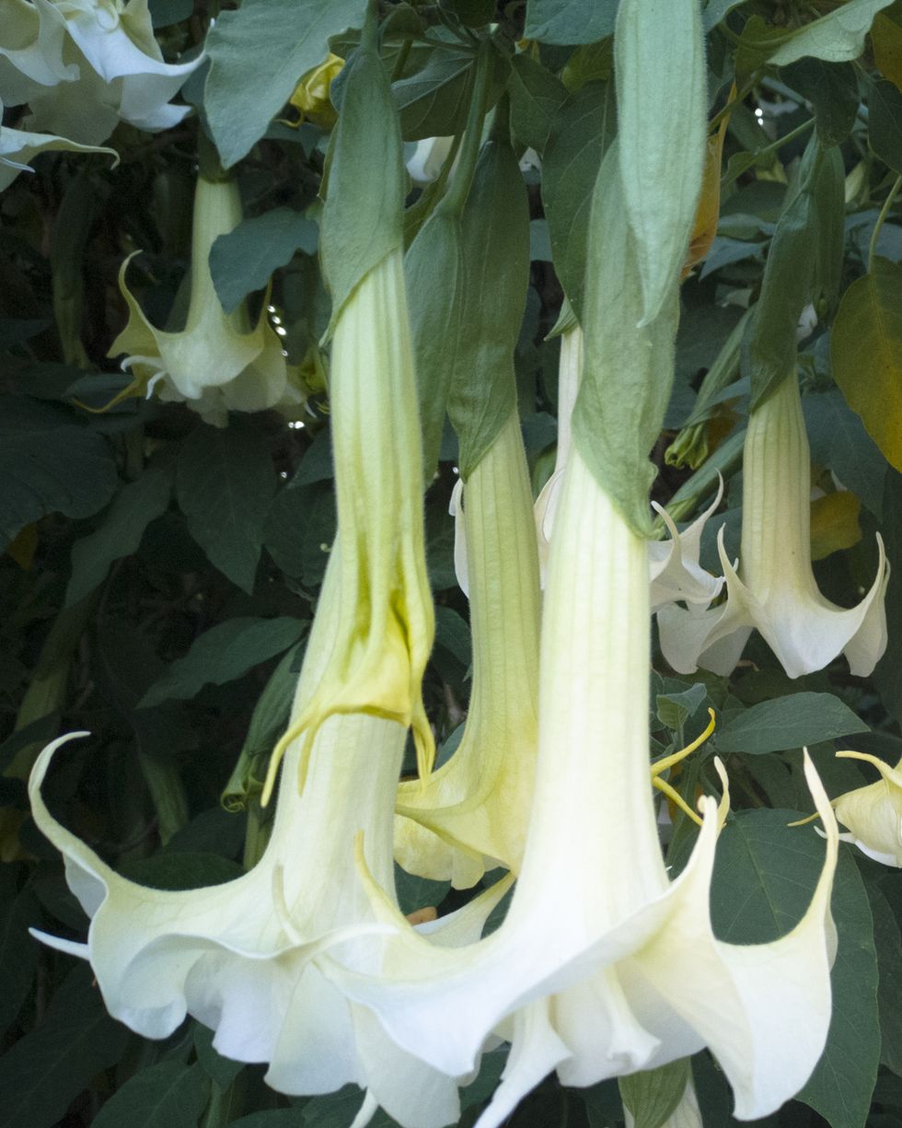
> Say the depth of the pendulous flower at (777,569).
0.869 m
> what depth is point (789,273) at
0.851 m
> Find which of the white trumpet-shaped flower at (500,692) and point (745,885) lies farther from the camera.
Point (745,885)
> How far away from the viewer does point (80,61) sit?
0.993 m
